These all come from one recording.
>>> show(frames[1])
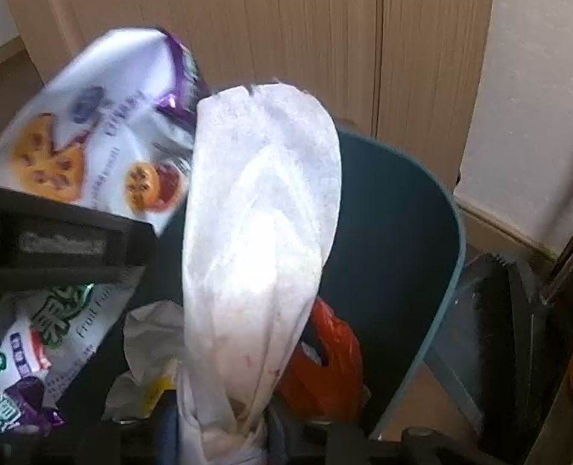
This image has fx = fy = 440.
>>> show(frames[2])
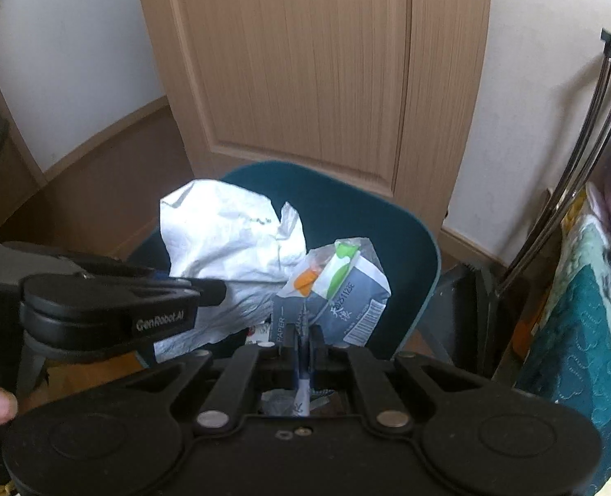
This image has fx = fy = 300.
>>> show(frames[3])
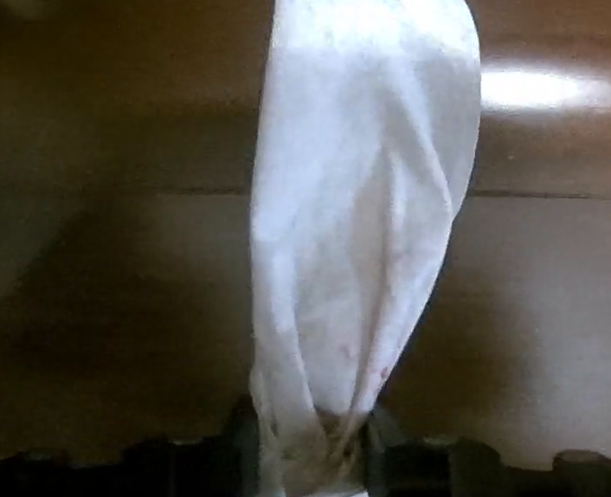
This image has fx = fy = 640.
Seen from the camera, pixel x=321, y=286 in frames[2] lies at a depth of 14.5 cm.
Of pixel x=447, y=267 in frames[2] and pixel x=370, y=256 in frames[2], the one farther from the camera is pixel x=447, y=267 in frames[2].
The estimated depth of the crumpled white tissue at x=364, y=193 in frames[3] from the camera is 12.4 cm.
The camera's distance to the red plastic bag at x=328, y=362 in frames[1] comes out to 27.5 cm.
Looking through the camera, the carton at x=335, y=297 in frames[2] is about 14.1 cm away.
